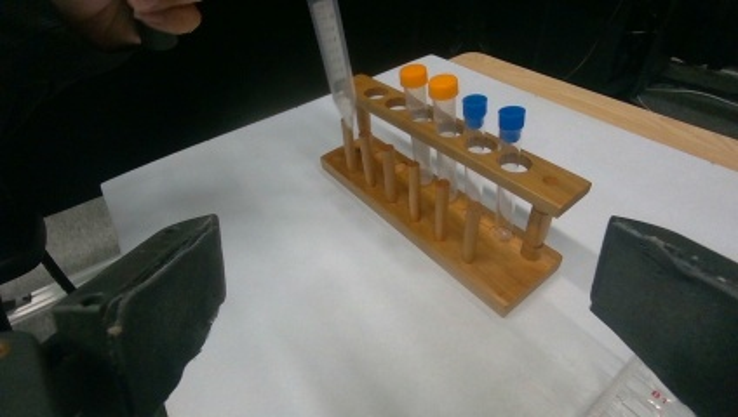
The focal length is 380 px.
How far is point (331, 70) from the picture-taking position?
242 millimetres

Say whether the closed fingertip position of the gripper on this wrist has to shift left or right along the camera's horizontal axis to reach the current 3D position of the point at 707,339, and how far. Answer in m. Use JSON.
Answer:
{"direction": "right", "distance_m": 0.047}

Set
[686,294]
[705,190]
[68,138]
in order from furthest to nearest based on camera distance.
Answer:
1. [68,138]
2. [705,190]
3. [686,294]

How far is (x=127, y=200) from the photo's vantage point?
403 mm

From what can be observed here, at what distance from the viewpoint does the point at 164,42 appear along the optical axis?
0.256 metres

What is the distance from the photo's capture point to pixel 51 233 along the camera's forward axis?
1.339 m

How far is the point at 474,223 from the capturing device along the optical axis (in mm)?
255

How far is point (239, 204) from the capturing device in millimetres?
382

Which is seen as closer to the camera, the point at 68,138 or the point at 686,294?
the point at 686,294

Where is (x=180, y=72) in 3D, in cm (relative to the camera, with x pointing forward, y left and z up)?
(106.3, 53.1, 38.4)

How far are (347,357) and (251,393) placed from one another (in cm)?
6.5

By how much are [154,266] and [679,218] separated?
39.3 cm

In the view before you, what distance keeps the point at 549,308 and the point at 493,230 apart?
7.1cm

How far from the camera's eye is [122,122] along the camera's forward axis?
107.9 cm

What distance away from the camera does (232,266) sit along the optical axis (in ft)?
1.058

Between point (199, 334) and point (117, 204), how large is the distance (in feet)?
1.306

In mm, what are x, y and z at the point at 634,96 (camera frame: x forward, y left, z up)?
(1424, -1010, 424)

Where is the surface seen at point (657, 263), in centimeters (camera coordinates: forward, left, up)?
(7.0, -5.4, -1.0)

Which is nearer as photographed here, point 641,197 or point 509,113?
point 509,113

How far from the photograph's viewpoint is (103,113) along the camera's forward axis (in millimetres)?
1049

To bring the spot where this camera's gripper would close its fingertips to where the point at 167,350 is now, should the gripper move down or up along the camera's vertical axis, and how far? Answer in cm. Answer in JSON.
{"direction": "down", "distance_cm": 1.9}

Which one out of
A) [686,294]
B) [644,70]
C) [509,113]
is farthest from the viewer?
[644,70]

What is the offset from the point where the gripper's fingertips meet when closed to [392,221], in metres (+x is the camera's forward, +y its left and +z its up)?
(0.221, -0.012, -0.005)

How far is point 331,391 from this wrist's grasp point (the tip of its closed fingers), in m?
0.170

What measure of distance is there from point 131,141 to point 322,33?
112.4 cm

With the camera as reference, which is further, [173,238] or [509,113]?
[509,113]

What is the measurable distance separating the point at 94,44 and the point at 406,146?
11.44 inches
